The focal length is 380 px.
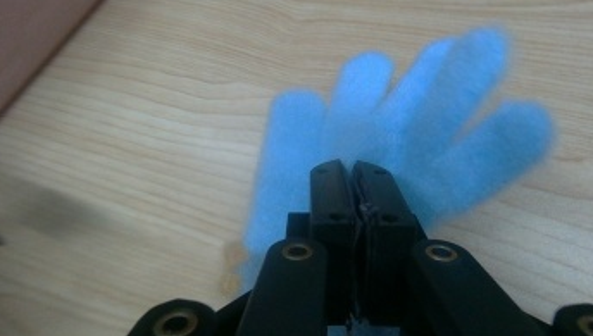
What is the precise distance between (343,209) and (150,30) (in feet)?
0.630

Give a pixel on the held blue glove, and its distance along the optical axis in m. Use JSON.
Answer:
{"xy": [411, 133], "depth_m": 0.157}

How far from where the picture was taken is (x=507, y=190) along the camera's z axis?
0.444 feet

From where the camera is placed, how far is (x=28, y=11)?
0.675 feet

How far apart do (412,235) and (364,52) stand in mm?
130

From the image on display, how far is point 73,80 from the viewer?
215 mm

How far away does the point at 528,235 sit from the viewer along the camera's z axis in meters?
0.130

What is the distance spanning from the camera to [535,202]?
0.442ft

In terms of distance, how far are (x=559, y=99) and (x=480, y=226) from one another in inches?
2.69

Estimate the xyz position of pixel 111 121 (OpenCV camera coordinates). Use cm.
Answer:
(-9.4, -2.4, 19.5)

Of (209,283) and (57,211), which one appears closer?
(209,283)

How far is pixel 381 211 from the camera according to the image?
80 mm

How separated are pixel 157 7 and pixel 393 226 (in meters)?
0.218

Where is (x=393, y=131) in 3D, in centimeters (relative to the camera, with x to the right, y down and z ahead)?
(4.2, -1.5, 15.9)

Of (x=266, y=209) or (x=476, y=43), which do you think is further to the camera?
(x=476, y=43)

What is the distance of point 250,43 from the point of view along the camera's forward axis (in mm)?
202

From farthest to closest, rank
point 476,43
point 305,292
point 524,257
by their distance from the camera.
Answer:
point 476,43, point 524,257, point 305,292

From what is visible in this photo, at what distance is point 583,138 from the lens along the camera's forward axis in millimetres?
143
